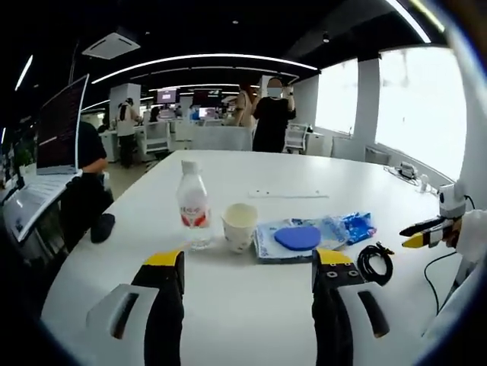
toward the paper cup, the camera-relative depth direction for the thin white strip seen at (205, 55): closer
Along the image's vertical axis, the paper cup is displaced from the thin white strip in this direction: down.
